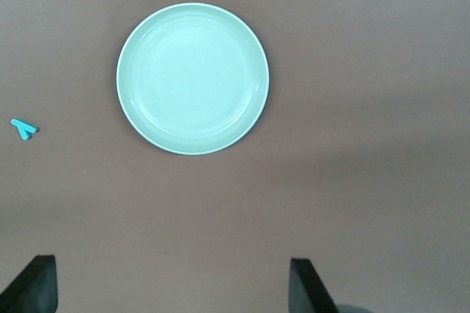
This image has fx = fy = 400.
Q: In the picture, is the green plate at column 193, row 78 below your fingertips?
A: no
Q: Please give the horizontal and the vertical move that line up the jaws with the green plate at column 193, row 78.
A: 0.2 centimeters right, then 7.5 centimeters up
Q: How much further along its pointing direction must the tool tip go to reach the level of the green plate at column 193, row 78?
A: 38.3 centimeters
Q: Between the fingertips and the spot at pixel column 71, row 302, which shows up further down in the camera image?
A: the spot at pixel column 71, row 302
